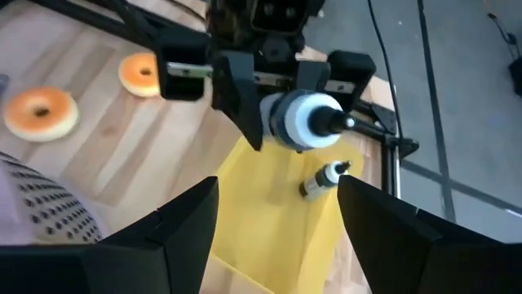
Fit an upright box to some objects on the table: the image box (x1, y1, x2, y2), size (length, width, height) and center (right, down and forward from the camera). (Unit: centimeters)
1. bagel: [4, 87, 79, 142], [7.8, 7.8, 3.0], [-30.1, -4.0, 36.6] cm

